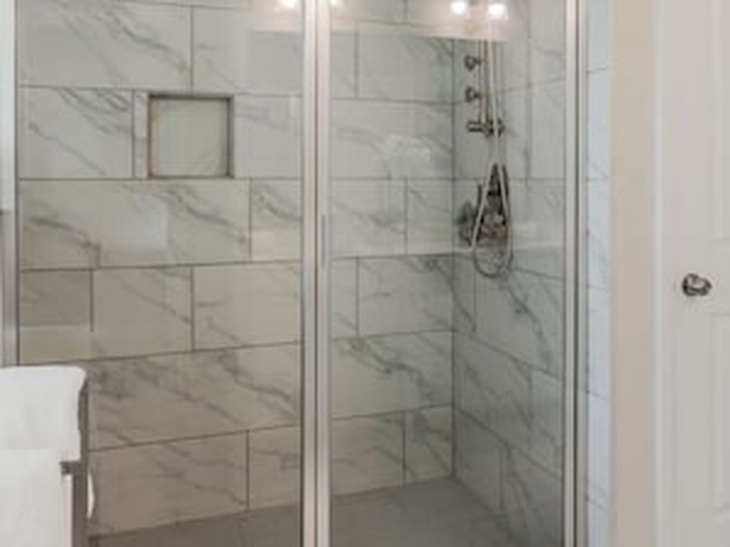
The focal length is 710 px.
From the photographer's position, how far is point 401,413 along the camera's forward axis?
2395 mm

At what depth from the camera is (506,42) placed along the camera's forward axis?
222 centimetres

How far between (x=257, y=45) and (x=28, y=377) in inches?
42.8

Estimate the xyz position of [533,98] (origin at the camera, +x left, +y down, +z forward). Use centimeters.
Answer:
(-55, -57, 221)

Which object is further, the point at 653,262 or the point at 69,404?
the point at 653,262

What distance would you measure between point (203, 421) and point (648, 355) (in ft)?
4.39

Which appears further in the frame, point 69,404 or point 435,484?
point 435,484

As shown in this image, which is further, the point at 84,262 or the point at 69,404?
the point at 84,262

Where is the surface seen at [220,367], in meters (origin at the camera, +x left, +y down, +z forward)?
(0.42, 0.27, 2.19)

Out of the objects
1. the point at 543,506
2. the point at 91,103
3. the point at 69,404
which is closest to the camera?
the point at 69,404

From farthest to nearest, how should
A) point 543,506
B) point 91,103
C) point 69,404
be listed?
1. point 543,506
2. point 91,103
3. point 69,404

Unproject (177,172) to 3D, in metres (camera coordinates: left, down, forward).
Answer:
(0.54, -0.30, 2.07)

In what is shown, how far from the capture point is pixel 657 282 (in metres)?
2.05

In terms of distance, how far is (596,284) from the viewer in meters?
2.09

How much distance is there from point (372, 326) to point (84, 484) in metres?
1.03

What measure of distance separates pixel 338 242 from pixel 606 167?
0.81 m

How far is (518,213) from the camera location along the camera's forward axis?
2317 millimetres

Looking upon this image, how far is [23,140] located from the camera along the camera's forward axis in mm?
1792

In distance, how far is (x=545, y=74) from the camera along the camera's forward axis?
218cm

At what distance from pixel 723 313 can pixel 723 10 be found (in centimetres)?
92

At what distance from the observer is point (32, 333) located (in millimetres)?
1904

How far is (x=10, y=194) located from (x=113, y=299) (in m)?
0.43

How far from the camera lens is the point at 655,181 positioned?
6.60 feet
